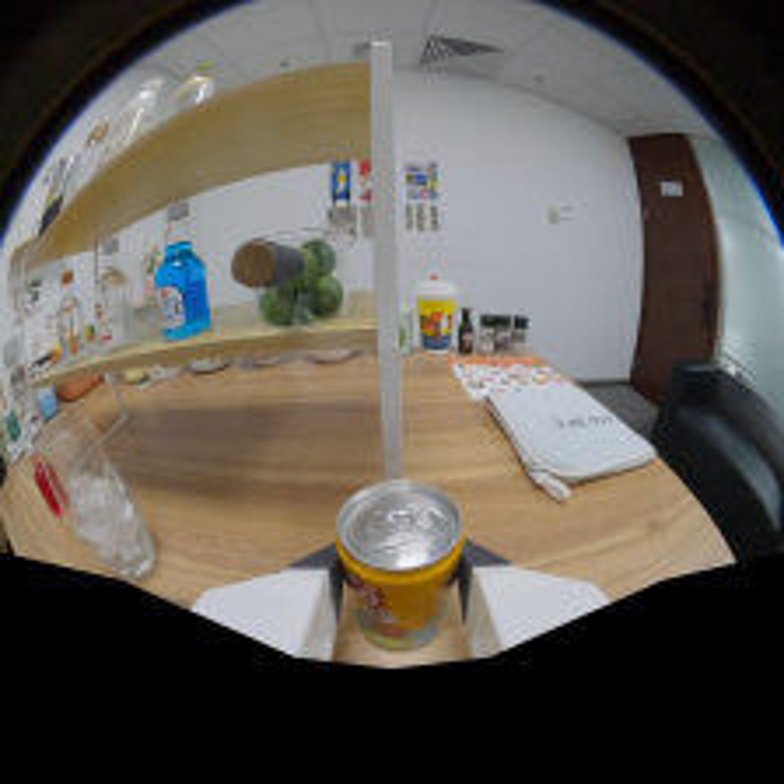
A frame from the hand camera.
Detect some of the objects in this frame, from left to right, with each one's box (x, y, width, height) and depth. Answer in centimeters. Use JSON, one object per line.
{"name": "wooden shelf", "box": [35, 298, 343, 90], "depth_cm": 18.4}
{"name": "blue liquid bottle", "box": [154, 203, 56, 137], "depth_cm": 15.1}
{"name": "glass jar", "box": [234, 228, 112, 101], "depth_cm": 14.7}
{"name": "green lime", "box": [259, 287, 35, 39], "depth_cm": 15.5}
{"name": "green lime", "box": [290, 248, 28, 46], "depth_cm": 15.1}
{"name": "green lime", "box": [301, 238, 35, 38], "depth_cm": 14.9}
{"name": "green lime", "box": [312, 276, 31, 42], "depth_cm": 16.1}
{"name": "small dark bottle", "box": [458, 308, 18, 46], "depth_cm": 61.3}
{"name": "clear glass bottle", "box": [476, 315, 18, 42], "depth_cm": 61.5}
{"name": "white cloth bag", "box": [486, 385, 168, 115], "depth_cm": 30.1}
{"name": "clear glass bottle", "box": [494, 315, 17, 39], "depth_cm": 61.4}
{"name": "clear glass bottle", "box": [511, 315, 17, 39], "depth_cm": 61.5}

